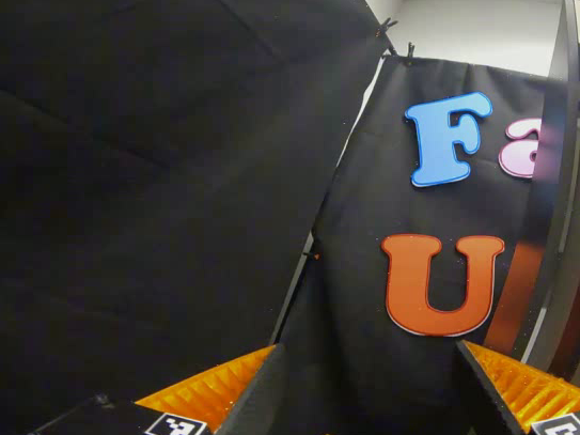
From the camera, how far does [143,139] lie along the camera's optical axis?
613mm

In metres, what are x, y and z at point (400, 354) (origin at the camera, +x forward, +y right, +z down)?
(0.863, 0.289, 0.448)

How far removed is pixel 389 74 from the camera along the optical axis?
3.611 ft

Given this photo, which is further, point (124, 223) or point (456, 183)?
point (456, 183)

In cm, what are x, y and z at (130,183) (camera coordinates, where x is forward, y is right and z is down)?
(62.8, -32.2, -6.9)

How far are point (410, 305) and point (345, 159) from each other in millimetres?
550

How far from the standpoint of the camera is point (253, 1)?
1.977 ft

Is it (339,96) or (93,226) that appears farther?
(339,96)

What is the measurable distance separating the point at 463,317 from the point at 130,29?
3.568 ft

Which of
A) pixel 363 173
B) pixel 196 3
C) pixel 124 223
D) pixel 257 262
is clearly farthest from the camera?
pixel 363 173

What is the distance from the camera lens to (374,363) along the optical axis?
2.918 feet

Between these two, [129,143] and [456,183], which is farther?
[456,183]

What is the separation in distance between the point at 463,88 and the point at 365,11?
0.45 m

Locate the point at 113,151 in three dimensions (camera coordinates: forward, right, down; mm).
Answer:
(585, -347, -132)

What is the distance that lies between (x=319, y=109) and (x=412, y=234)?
0.49m

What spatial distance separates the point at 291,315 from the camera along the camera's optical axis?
1.00m

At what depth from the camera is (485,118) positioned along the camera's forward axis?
90.4cm

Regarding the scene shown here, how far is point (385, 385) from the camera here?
860 mm

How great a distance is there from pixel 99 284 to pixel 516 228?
1065 millimetres

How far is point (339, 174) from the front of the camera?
3.496ft

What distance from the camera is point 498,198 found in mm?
853

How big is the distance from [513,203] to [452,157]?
248mm

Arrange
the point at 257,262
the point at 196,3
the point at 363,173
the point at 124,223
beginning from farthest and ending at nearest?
the point at 363,173
the point at 257,262
the point at 124,223
the point at 196,3
